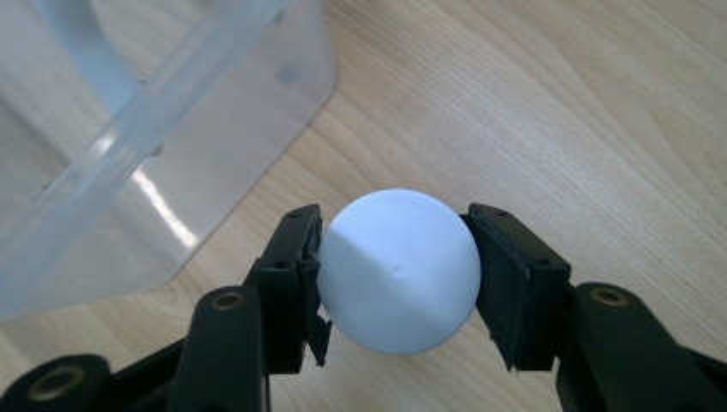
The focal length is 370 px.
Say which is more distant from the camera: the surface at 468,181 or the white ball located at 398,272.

The surface at 468,181 is farther.

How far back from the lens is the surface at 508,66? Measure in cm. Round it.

I'd estimate 20 centimetres.

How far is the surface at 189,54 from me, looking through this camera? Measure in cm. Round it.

It's about 10 centimetres away.

